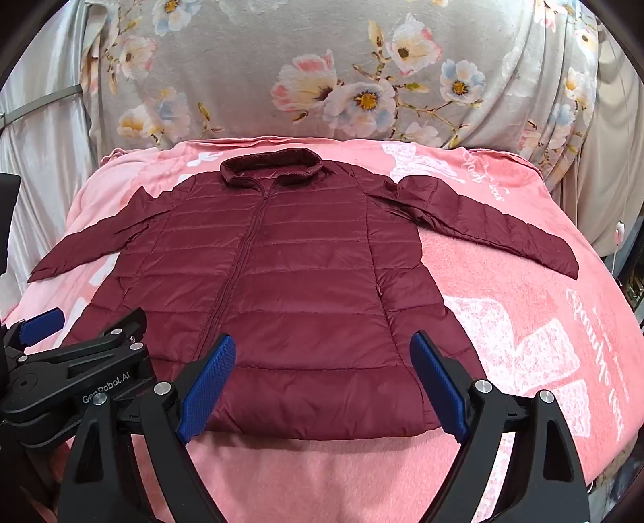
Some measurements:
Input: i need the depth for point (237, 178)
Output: about 47.3 centimeters
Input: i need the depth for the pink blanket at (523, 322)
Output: about 24.7 centimeters
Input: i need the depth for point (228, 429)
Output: about 16.4 centimeters
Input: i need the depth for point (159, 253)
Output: about 33.1 centimeters
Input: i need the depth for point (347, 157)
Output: about 59.0 centimeters
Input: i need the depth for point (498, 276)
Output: about 30.8 centimeters
